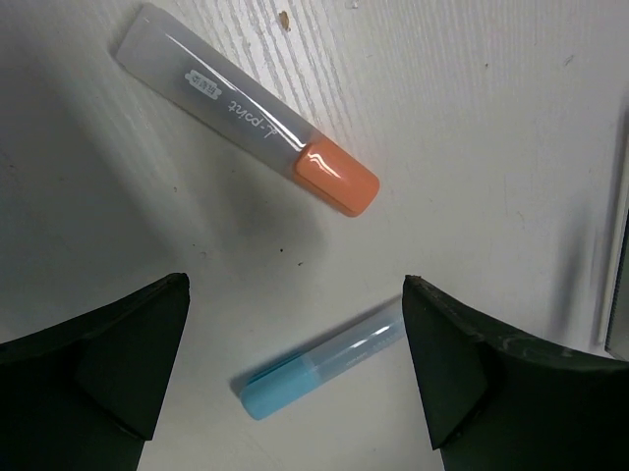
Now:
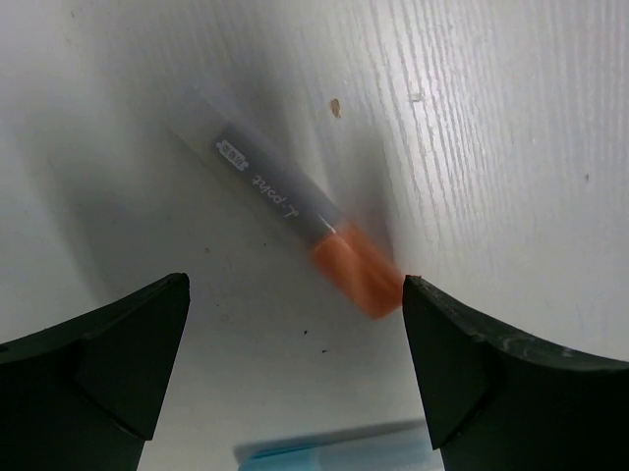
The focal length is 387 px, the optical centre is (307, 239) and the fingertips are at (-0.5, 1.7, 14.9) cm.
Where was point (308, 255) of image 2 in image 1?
[287, 171]
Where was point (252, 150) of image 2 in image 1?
[221, 75]
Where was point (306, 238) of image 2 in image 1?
[285, 155]
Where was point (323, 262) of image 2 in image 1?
[304, 175]
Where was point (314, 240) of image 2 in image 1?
[293, 156]
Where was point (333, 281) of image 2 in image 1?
[312, 193]
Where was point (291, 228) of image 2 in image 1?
[269, 146]
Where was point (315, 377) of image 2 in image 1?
[295, 290]
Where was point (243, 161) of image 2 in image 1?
[215, 89]
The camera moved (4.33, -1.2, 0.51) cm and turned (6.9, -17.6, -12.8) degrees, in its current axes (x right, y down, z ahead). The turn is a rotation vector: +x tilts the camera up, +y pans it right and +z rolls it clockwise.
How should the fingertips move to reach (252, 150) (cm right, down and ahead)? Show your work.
Same point in image 1: (221, 75)
Lens distortion: small
Corrected for the turn = (221, 75) rotated by (-6.9, 17.6, 12.8) degrees = (373, 127)
Parallax in x = 373 - 252 = 121 px
Pixels from centre = 373 - 307 = 66 px
Depth = (focal length * move right - pixels from centre * move ahead) / parallax = (387 * 4.33 - 66 * 0.51) / 121 = (1675.71 - 33.66) / 121 = 1642.05 / 121 = 13.6 cm
Right of the camera = (x - centre x) * depth / focal length = (252 - 307) * 13.6 / 387 = -1.9 cm
Down from the camera = (y - centre y) * depth / focal length = (150 - 239) * 13.6 / 387 = -3.1 cm
From the fingertips = (right, down, depth) - fingertips = (-1.9, -3.1, 13.6) - (-0.5, 1.7, 14.9) = (-1.4, -4.8, -1.3) cm
Between the fingers? no
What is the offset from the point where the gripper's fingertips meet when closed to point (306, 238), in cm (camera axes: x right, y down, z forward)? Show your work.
Same point in image 1: (285, 155)
Lens distortion: small
Corrected for the turn = (285, 155) rotated by (-6.9, 17.6, 12.8) degrees = (419, 211)
Parallax in x = 419 - 306 = 113 px
Pixels from centre = 419 - 307 = 112 px
Depth = (focal length * move right - pixels from centre * move ahead) / parallax = (387 * 4.33 - 112 * 0.51) / 113 = (1675.71 - 57.12) / 113 = 1618.59 / 113 = 14.3 cm
Right of the camera = (x - centre x) * depth / focal length = (306 - 307) * 14.3 / 387 = 0.0 cm
Down from the camera = (y - centre y) * depth / focal length = (238 - 239) * 14.3 / 387 = 0.0 cm
From the fingertips = (right, down, depth) - fingertips = (0.0, 0.0, 14.3) - (-0.5, 1.7, 14.9) = (0.5, -1.7, -0.6) cm
Between the fingers? maybe
